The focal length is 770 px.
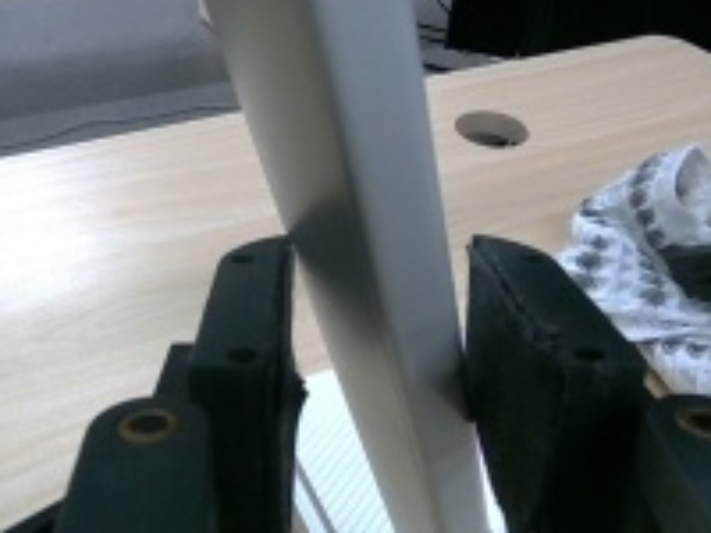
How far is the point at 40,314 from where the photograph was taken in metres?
0.362

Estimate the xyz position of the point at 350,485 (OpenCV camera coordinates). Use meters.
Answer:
(-0.002, 0.078, 0.279)

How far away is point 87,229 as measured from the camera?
0.415 metres

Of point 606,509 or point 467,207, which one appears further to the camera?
point 467,207

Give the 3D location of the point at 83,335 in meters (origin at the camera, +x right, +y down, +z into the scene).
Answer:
(-0.126, 0.032, 0.353)

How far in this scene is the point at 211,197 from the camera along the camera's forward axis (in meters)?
0.447

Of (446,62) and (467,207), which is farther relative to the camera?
(446,62)

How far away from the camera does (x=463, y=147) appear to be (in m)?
0.509

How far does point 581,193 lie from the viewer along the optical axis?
47.5 cm

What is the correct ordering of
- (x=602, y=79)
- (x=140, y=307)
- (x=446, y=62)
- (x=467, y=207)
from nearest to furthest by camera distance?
1. (x=140, y=307)
2. (x=467, y=207)
3. (x=602, y=79)
4. (x=446, y=62)

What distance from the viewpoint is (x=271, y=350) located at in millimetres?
77

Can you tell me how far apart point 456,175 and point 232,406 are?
0.421 m

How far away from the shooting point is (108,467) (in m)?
0.064

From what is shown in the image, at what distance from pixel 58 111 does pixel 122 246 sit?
1563 mm

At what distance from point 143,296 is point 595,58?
0.435m

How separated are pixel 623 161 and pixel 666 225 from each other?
0.152 metres

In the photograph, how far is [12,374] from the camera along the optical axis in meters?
0.332

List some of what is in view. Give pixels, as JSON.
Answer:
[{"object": "stem", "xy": [350, 175]}]
